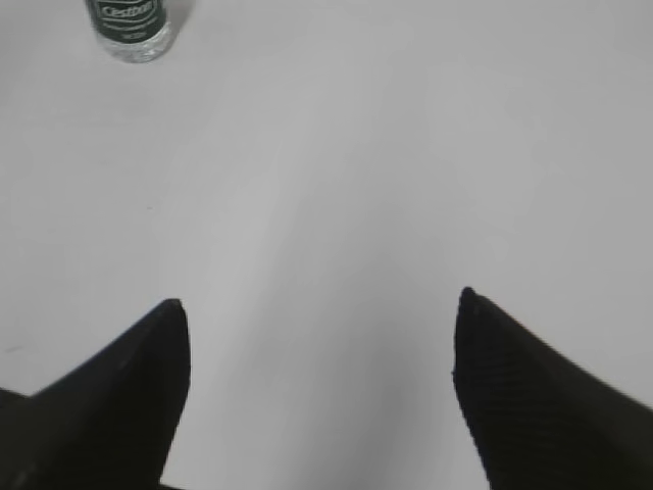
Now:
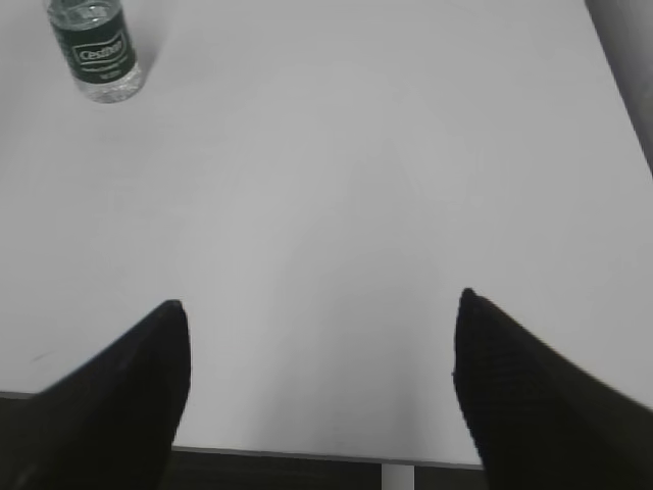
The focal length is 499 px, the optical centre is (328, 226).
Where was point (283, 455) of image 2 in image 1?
out of view
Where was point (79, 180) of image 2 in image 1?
[82, 151]
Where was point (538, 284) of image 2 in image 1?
hidden
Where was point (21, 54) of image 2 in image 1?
out of view
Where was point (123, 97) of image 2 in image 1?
[148, 58]
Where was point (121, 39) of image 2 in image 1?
[152, 0]
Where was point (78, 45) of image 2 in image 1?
[101, 0]
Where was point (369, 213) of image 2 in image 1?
[387, 253]
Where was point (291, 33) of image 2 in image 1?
[344, 13]
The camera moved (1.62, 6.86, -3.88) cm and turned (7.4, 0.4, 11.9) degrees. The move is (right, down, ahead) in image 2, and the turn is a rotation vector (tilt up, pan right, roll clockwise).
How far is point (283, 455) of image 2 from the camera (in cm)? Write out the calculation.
Match in image 1: out of view, so can't triangulate
Depth ~ 30.6 cm
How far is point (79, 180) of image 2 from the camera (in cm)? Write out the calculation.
Match in image 1: (82, 151)
Lens distortion: small
Corrected for the turn = (82, 151) rotated by (-7.4, -0.4, -11.9) degrees = (75, 268)
Disparity in y = 268 - 180 = 88 px
Pixels from centre = 268 - 226 = 42 px
Depth = (focal length * move down - pixels from centre * move ahead) / disparity = (499 * 6.86 - 42 * (-3.88)) / 88 = (3423.14 - (-162.96)) / 88 = 3586.1 / 88 = 40.8 cm
